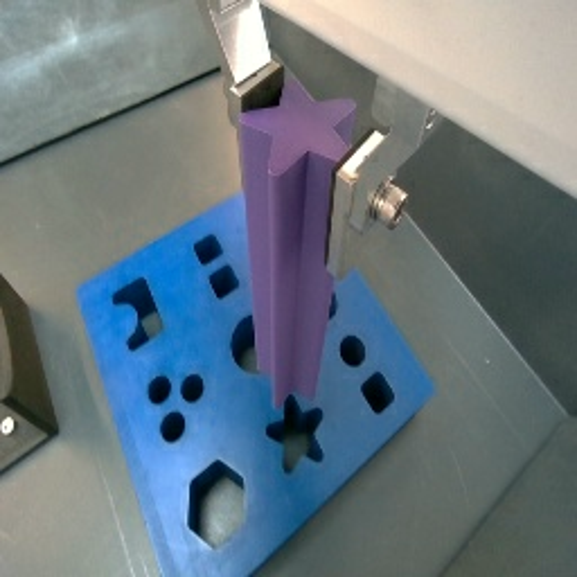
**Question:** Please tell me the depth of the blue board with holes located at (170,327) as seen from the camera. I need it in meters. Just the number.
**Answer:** 0.296

